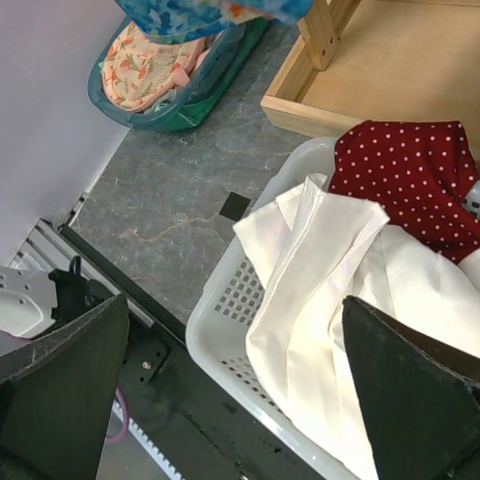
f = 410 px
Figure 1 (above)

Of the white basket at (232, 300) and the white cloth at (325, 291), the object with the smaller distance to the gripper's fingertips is the white cloth.
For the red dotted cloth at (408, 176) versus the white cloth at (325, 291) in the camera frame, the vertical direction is up.
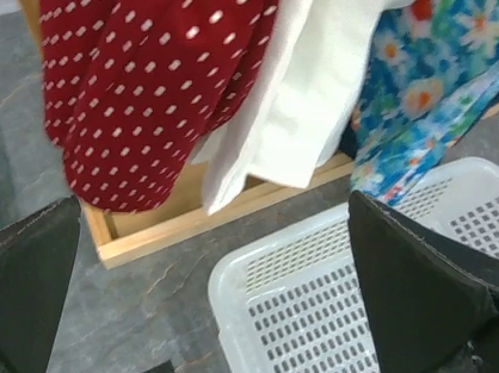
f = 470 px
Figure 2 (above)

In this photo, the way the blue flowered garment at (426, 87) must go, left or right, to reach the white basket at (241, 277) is left.
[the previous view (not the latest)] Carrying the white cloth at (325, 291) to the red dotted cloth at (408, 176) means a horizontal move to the right in the frame.
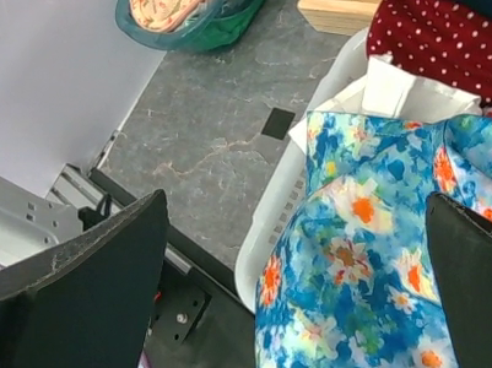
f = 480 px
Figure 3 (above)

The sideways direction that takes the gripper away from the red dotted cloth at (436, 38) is left.
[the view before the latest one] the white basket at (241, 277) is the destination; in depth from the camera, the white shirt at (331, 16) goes farther
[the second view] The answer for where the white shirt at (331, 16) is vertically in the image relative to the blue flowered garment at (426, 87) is up.
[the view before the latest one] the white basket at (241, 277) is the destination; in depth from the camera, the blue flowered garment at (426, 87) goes farther
